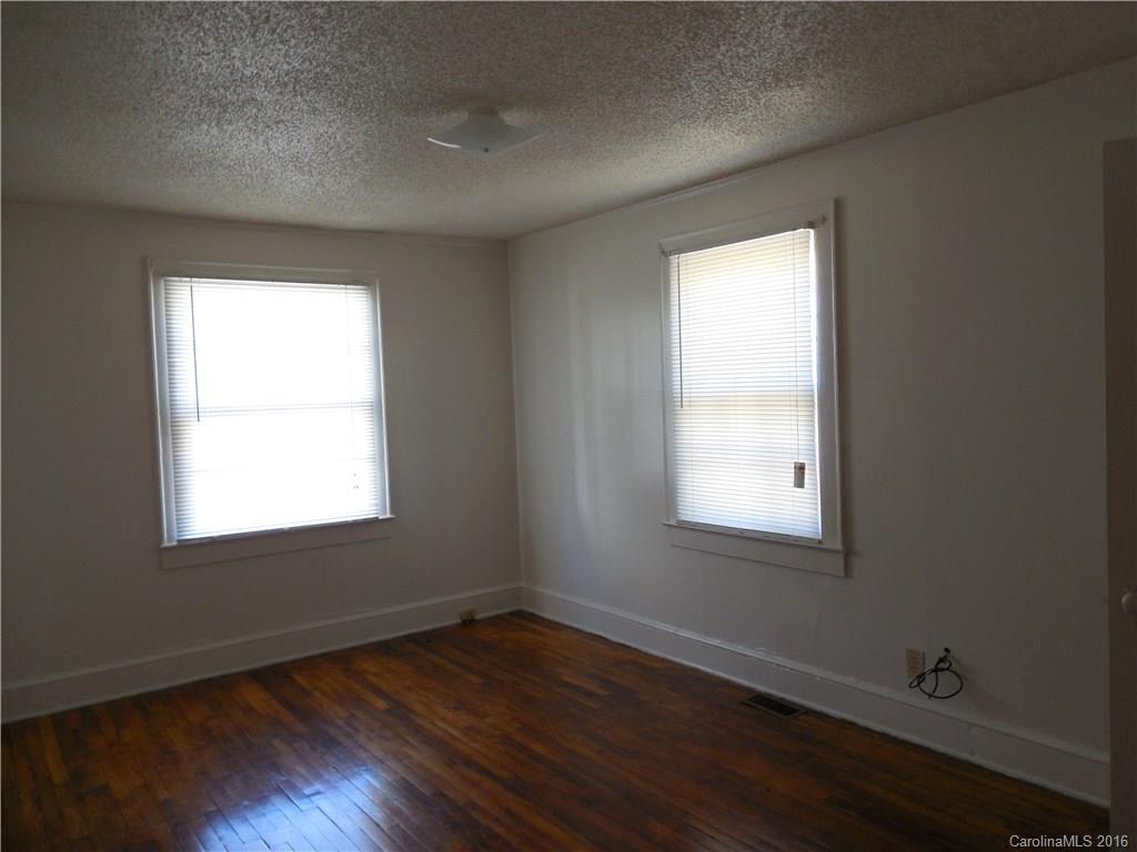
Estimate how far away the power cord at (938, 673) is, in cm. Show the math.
Edge pixels: (908, 688), (950, 649)
Actual size ~ 21.8 cm
Size in pixels = sqrt((950 - 908)**2 + (688 - 649)**2) = 57 px
Focal length ~ 820 px
Depth = focal length * actual size / size in pixels = 820 * 21.8 / 57 = 313.6 cm
